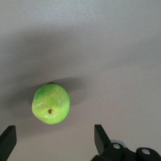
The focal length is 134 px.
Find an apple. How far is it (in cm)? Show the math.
Location: (51, 103)
Edges: (42, 121), (60, 85)
Size in pixels = √((60 − 42)² + (121 − 85)²) = 40 px
Actual size ≈ 8.4 cm
Depth = focal length × actual size ÷ size in pixels = 134 × 8.4 ÷ 40 = 28.1 cm
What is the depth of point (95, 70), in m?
0.30
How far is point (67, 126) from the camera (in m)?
0.36
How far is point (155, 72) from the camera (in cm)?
31.2
